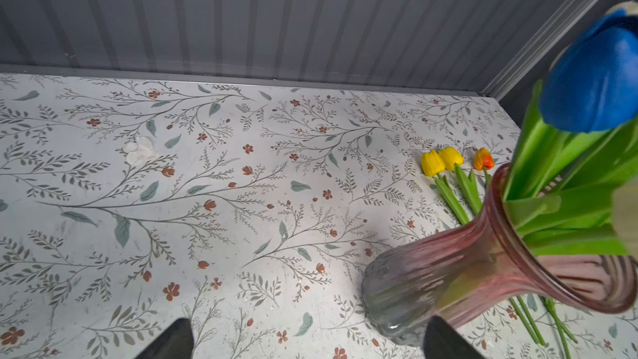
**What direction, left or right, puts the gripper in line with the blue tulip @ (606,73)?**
right

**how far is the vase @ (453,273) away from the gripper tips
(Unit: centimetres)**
approx. 17cm

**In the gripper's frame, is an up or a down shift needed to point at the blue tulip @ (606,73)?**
up

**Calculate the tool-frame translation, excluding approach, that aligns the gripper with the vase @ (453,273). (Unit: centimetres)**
12cm to the right / 7cm down

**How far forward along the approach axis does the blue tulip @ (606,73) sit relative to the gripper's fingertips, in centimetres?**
approx. 4cm

